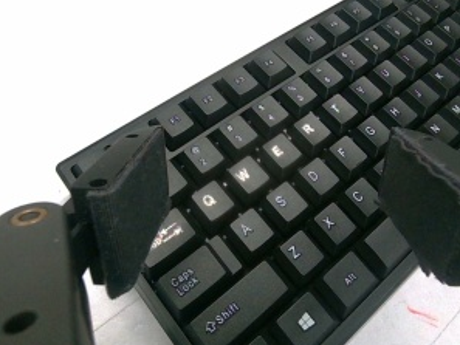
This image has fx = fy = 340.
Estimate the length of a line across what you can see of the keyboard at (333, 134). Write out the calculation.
Actual size ≈ 13.0 cm
Edges: (276, 38), (413, 269)
Size in the image = √((413 − 276)² + (269 − 38)²) = 269 px
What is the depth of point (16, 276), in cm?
5.7
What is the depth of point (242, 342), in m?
0.120
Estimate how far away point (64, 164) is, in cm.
13.9
